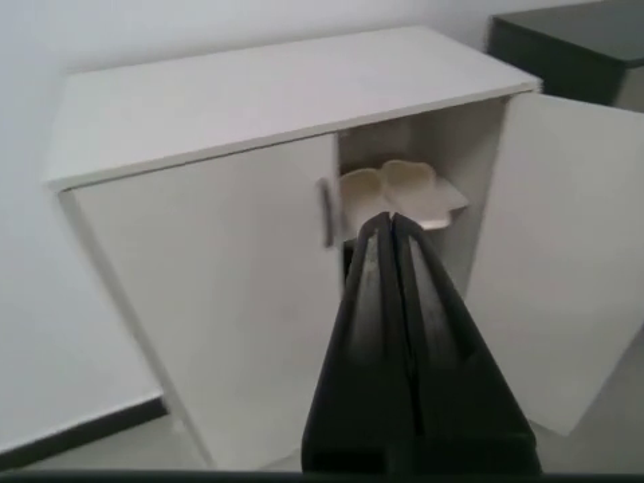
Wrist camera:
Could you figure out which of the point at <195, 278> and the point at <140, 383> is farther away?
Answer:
The point at <140, 383>.
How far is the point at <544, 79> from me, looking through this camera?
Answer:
0.591 m.
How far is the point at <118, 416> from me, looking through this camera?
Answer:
0.883 m.
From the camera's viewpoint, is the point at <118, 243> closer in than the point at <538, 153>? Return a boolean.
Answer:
True
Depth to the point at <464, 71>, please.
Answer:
0.457 m.
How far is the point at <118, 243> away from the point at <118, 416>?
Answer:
0.660 m.
